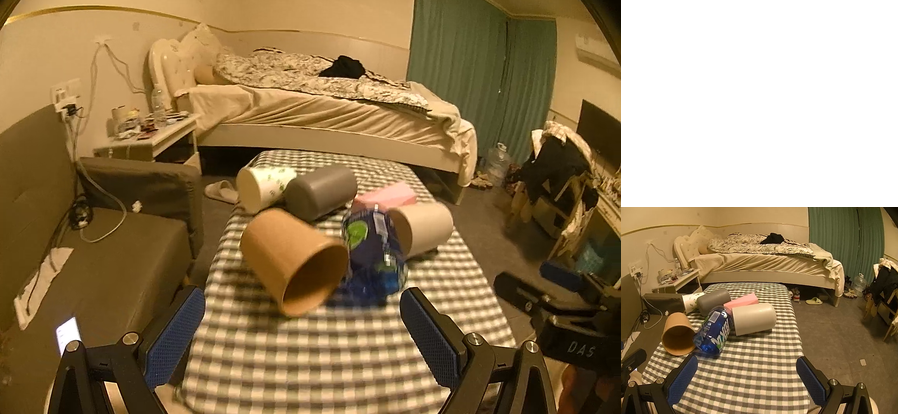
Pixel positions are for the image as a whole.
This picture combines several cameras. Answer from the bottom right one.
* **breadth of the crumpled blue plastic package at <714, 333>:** 6.3 centimeters.
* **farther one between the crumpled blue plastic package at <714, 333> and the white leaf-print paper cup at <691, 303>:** The white leaf-print paper cup.
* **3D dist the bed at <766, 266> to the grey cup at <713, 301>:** 104.1 centimeters.
